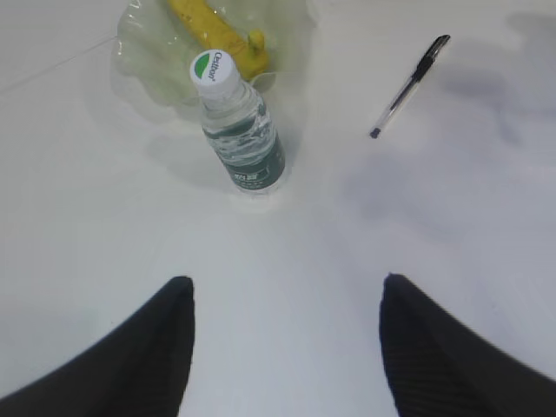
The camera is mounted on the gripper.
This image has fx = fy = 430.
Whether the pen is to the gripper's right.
Yes.
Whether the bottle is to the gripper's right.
No.
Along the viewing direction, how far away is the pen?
18.7 inches.
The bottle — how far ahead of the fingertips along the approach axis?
9.0 inches.
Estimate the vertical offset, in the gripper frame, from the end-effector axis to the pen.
Up 1.6 inches.
